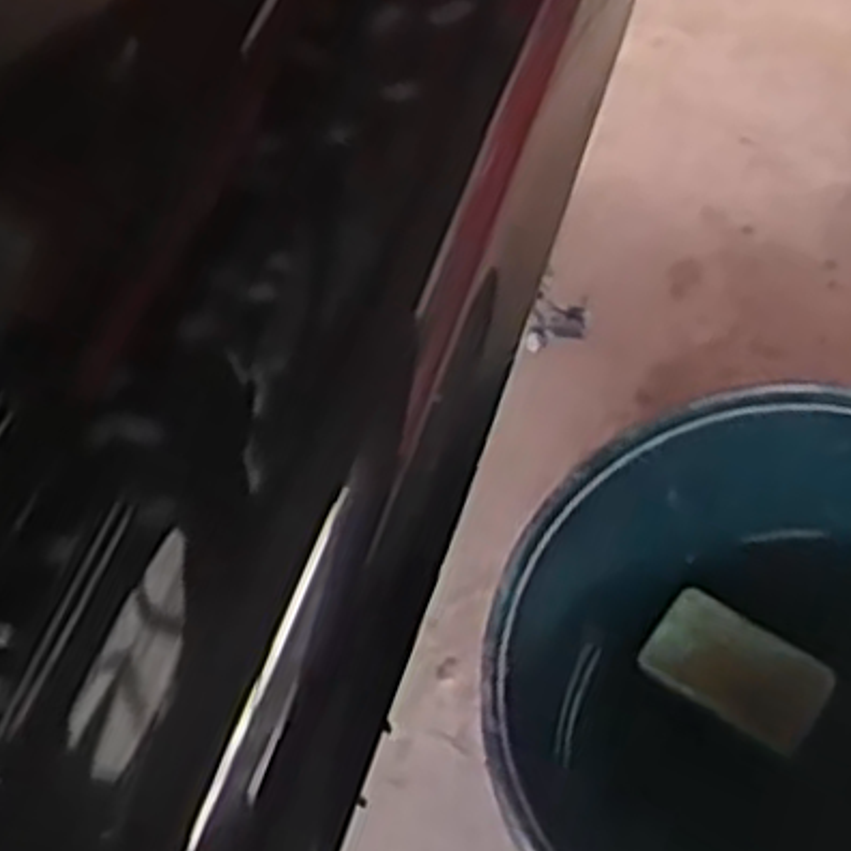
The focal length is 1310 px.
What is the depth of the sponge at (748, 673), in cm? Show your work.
Edges: (657, 623), (818, 718)
Actual size ≈ 11.2 cm
Apparent size = √((818 - 657)² + (718 - 623)²) = 187 px
Distance = focal length · actual size / apparent size = 1310 · 11.2 / 187 = 78.5 cm
